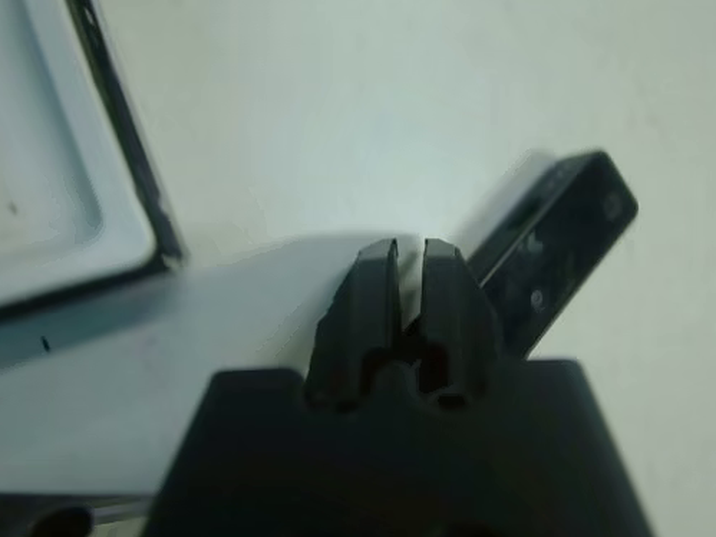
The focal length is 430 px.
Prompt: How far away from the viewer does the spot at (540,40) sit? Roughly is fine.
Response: 13 cm

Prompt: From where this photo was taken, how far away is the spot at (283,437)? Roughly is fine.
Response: 6 cm

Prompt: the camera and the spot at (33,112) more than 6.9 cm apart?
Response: yes

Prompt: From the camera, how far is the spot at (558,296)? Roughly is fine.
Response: 12 cm

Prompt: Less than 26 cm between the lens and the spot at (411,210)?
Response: yes

